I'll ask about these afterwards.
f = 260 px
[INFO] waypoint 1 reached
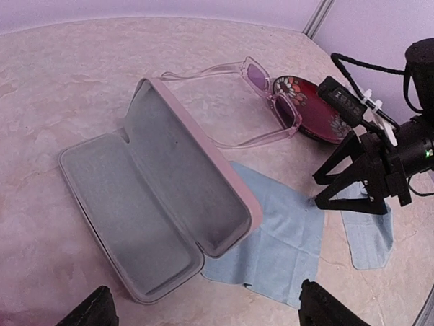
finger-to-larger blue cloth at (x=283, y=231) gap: 0.18 m
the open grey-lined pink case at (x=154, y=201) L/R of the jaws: left
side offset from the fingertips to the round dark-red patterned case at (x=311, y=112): right: 0.18 m
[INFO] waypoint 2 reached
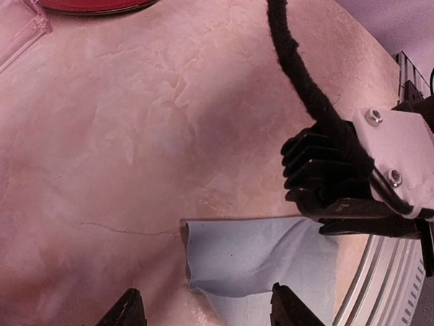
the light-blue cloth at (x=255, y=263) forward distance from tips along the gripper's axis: 0.06 m
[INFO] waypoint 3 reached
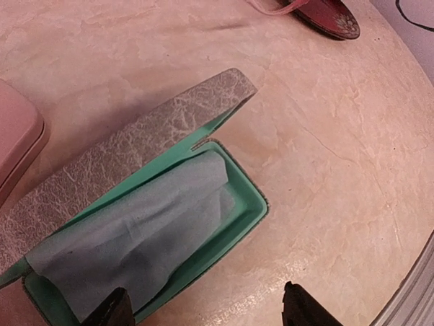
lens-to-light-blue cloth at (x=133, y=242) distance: 0.14 m
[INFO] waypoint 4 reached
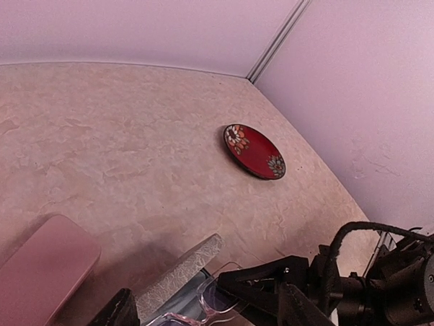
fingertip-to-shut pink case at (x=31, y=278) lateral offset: left: 0.16 m
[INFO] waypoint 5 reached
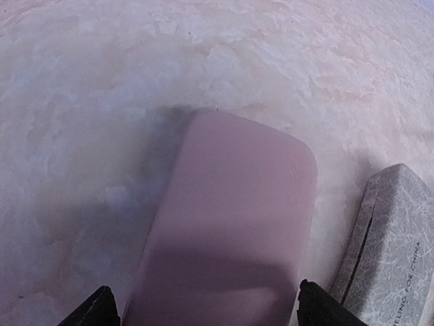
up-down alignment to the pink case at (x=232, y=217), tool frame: up: 0.03 m
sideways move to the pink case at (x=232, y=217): right: 0.01 m
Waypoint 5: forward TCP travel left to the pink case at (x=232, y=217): 0.02 m
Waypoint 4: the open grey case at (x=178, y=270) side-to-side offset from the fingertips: left: 0.02 m
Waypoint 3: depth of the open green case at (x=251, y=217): 0.17 m
